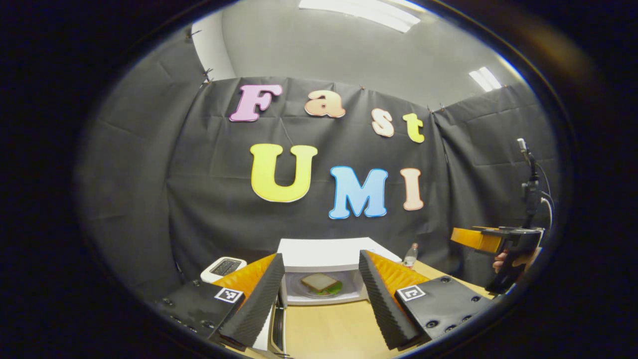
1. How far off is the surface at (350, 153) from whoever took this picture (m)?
0.915 m
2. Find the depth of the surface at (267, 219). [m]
0.743 m
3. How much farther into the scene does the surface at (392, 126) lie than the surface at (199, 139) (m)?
0.314 m
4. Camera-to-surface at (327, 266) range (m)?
0.436 m
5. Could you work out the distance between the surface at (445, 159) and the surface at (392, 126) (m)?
0.590 m
